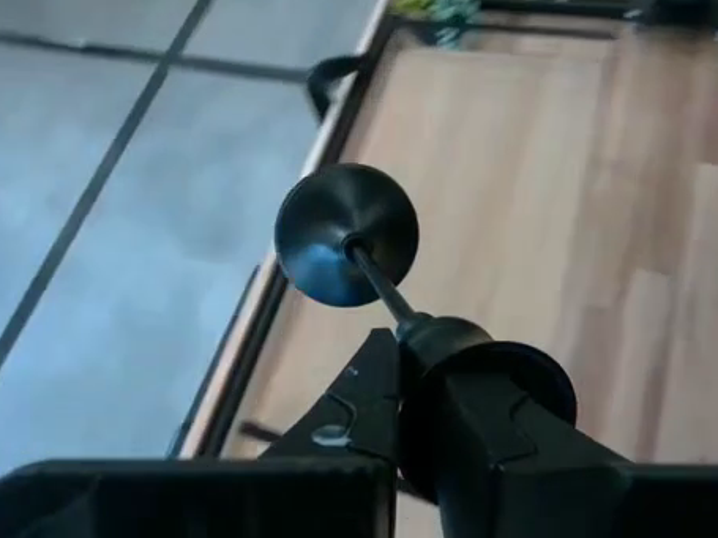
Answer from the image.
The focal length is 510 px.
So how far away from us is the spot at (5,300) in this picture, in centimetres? That's 194.0cm.
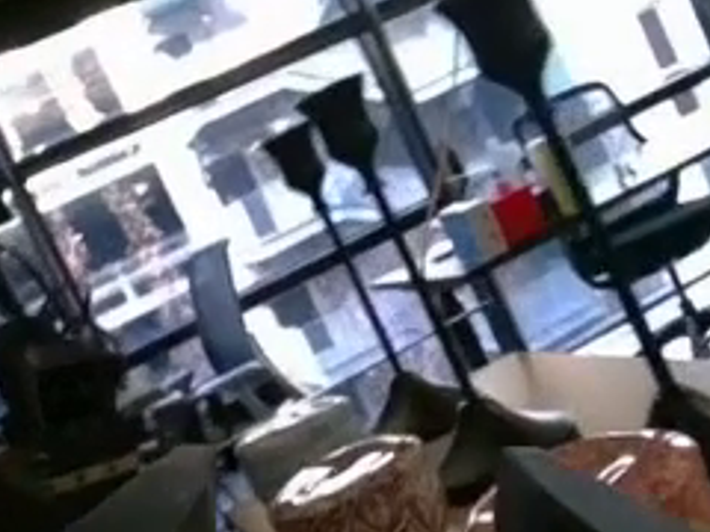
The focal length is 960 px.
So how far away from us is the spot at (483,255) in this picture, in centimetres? That's 262.9cm.
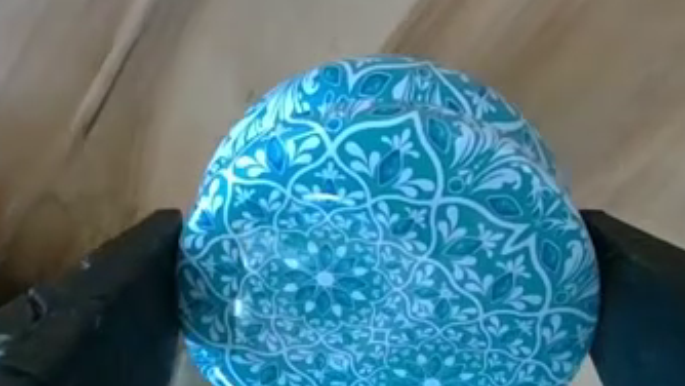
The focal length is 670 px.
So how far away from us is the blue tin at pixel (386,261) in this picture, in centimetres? That's 9.4cm.
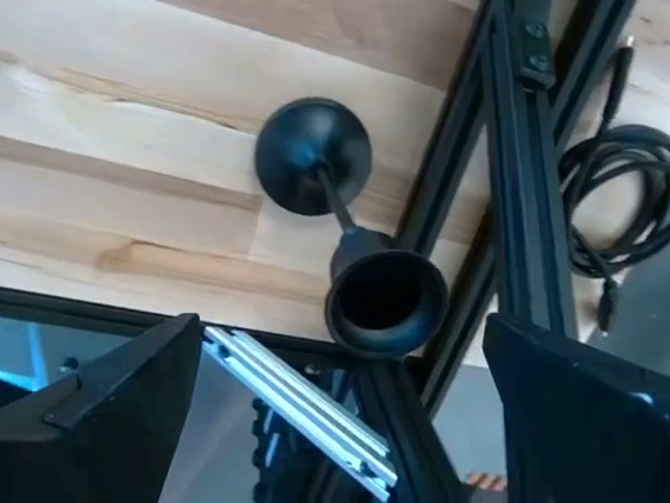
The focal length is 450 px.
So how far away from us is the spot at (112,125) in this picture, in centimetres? That's 25.4cm.
